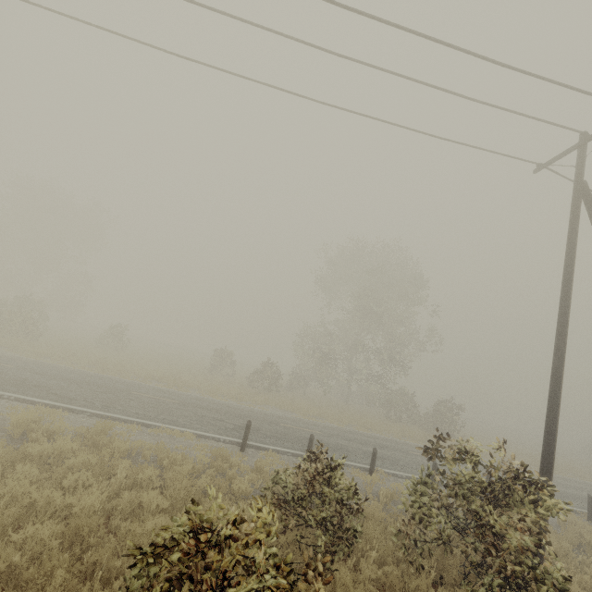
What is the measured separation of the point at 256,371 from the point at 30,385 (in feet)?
57.5

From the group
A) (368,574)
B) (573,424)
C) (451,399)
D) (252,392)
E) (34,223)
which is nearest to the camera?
(368,574)

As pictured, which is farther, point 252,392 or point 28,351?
point 252,392

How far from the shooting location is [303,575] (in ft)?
8.86

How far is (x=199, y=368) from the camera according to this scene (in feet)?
102

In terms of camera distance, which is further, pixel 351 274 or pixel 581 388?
pixel 581 388

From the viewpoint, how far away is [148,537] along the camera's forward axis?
514cm

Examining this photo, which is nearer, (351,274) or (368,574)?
(368,574)

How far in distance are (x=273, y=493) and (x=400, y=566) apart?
3111 mm

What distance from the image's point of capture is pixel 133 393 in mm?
13961

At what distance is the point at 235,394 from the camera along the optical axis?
22.5m

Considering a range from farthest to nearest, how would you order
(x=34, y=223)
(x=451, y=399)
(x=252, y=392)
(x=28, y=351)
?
1. (x=34, y=223)
2. (x=451, y=399)
3. (x=252, y=392)
4. (x=28, y=351)

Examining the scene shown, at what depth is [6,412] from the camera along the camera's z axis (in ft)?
29.7

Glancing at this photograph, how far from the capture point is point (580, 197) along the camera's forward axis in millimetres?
8672

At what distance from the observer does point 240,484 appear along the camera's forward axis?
7.70 metres

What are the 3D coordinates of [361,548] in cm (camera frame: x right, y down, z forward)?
(140, 543, 636)

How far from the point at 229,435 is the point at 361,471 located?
5.39 m
